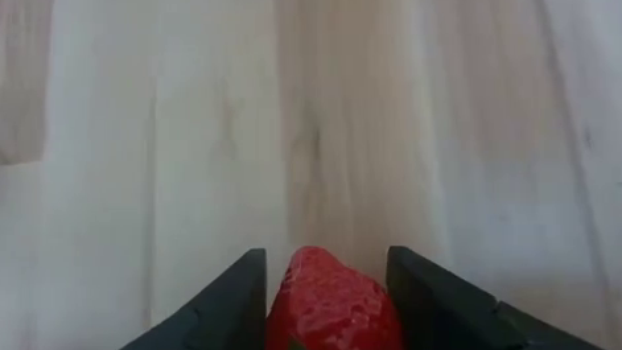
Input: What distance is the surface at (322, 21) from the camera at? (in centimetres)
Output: 14.0 cm or so.
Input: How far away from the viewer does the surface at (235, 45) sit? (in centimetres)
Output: 14.4 cm, roughly.
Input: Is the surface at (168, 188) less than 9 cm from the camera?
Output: No.
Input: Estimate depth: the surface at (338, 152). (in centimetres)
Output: About 12.9 cm.
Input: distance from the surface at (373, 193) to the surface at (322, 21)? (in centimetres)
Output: 5.8 cm or so.
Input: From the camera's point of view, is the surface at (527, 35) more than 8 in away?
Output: No.
